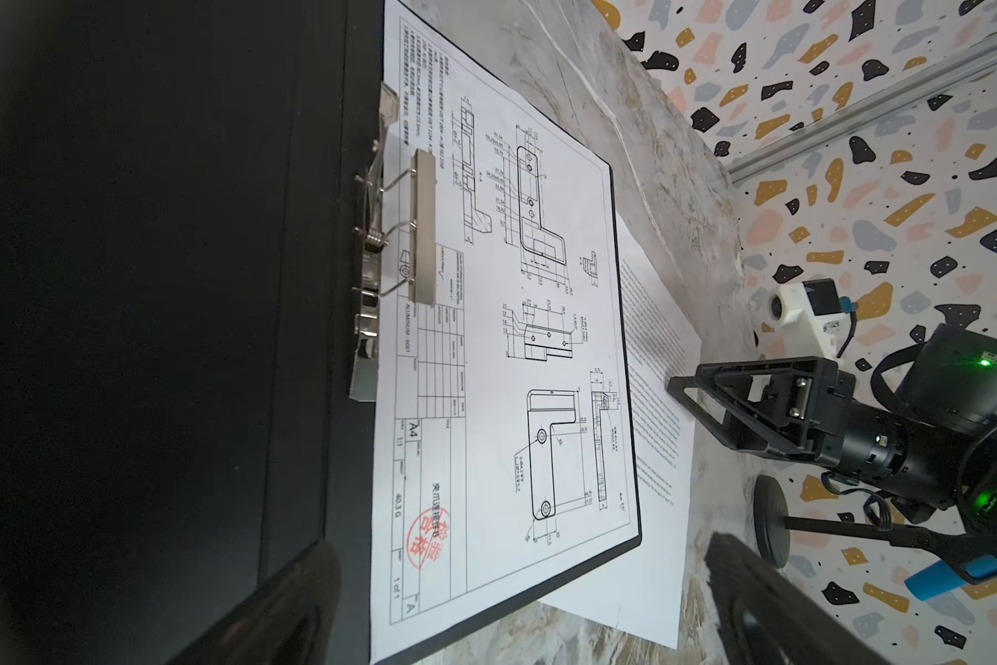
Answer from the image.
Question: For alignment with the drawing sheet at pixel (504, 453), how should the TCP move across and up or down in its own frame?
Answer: It's 0.009 meters to the left and 0.053 meters down in the gripper's frame.

